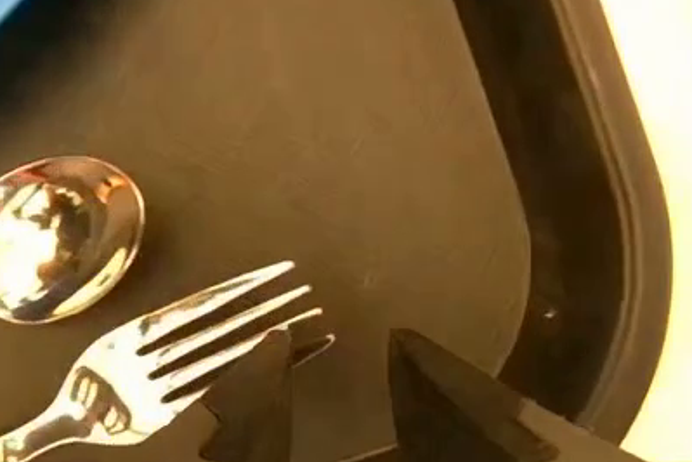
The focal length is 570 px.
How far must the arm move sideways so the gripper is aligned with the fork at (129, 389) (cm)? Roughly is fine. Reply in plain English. The lateral offset of the fork at (129, 389) from the gripper fingertips is 4 cm to the left.
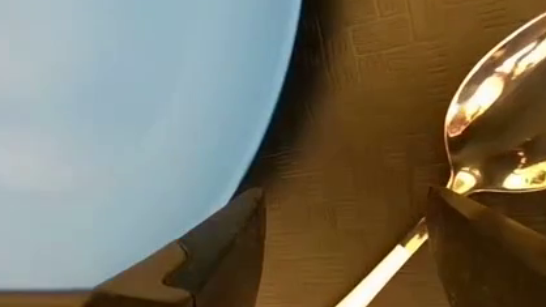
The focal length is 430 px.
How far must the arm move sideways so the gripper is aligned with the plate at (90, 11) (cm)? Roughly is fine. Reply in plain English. The lateral offset of the plate at (90, 11) from the gripper fingertips is 8 cm to the left.
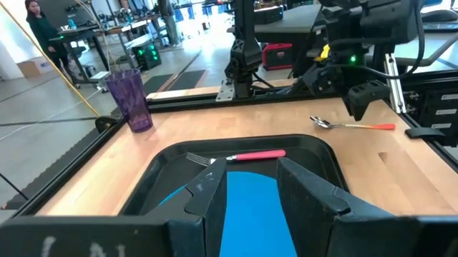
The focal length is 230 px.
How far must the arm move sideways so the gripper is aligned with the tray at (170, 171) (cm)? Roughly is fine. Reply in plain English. The lateral offset of the tray at (170, 171) from the gripper fingertips is 13 cm to the left.
